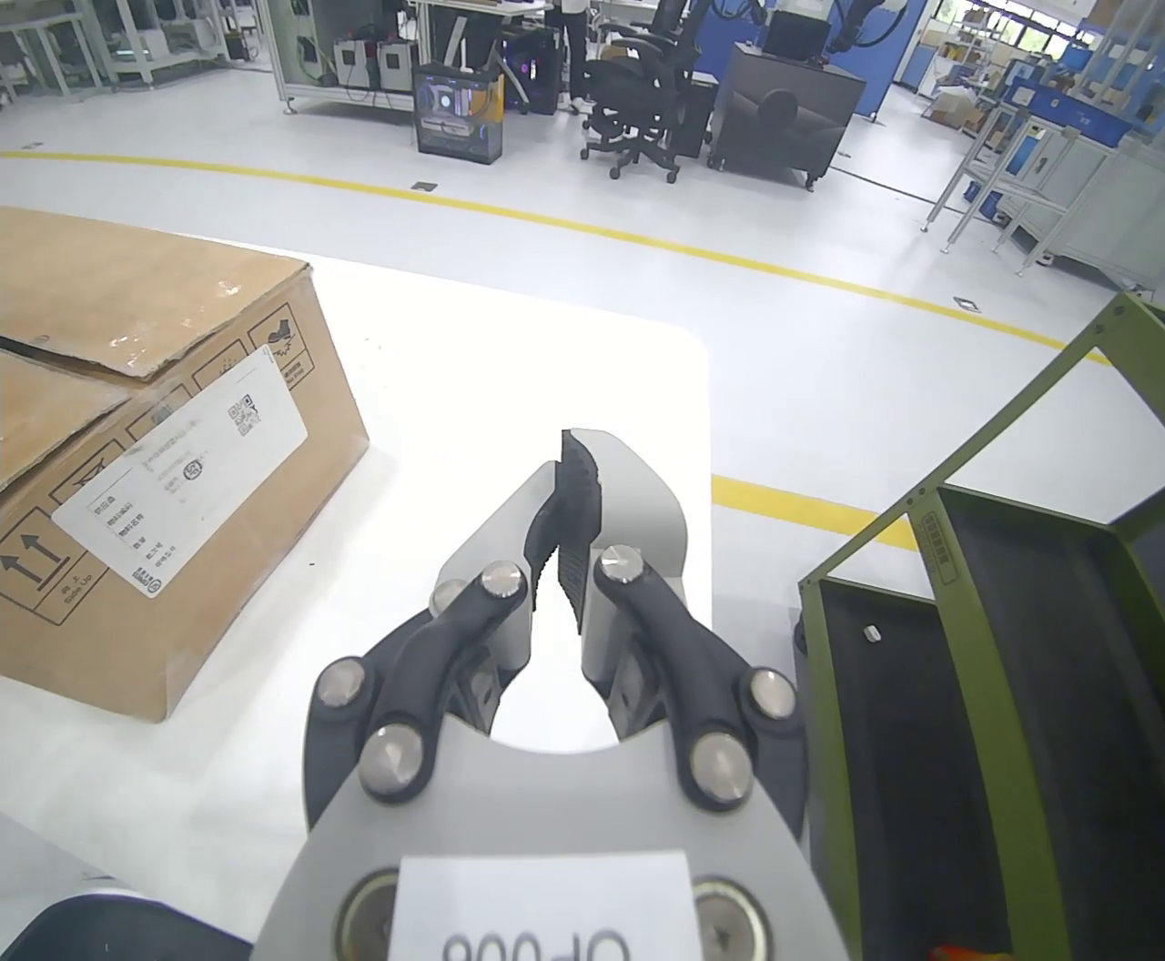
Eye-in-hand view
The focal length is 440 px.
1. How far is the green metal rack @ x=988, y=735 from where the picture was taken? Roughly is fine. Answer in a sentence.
The green metal rack @ x=988, y=735 lies at roughly 46 centimetres from the camera.
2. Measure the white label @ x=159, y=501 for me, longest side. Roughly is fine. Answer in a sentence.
The longest visible dimension of the white label @ x=159, y=501 is 13 centimetres.
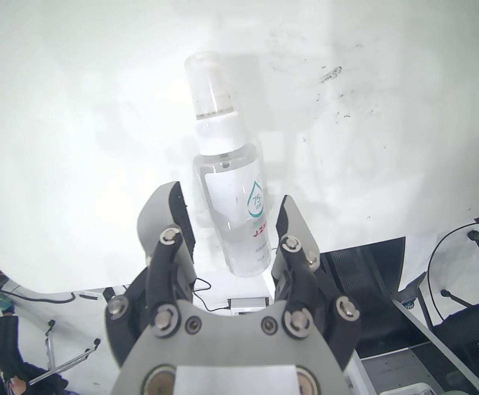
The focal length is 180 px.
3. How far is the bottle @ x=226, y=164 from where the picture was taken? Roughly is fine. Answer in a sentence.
The bottle @ x=226, y=164 lies at roughly 10 centimetres from the camera.
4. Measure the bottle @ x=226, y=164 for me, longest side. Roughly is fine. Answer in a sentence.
The longest visible dimension of the bottle @ x=226, y=164 is 15 centimetres.
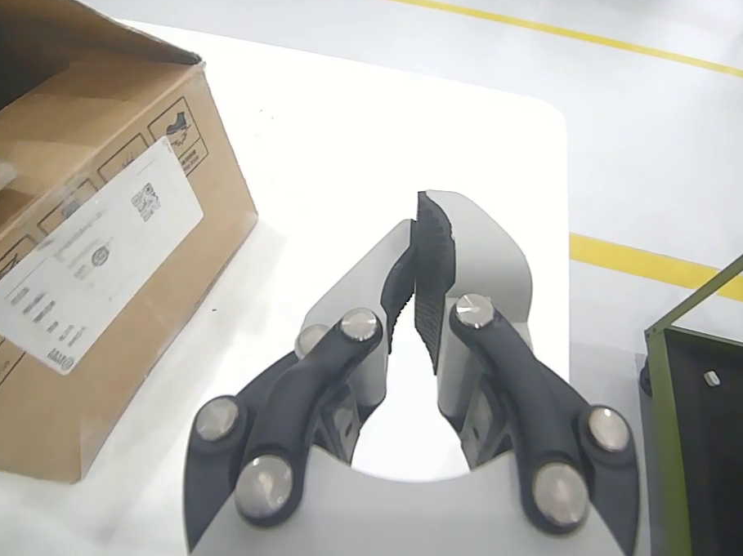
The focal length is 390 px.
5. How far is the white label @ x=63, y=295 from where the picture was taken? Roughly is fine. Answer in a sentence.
The white label @ x=63, y=295 lies at roughly 21 centimetres from the camera.
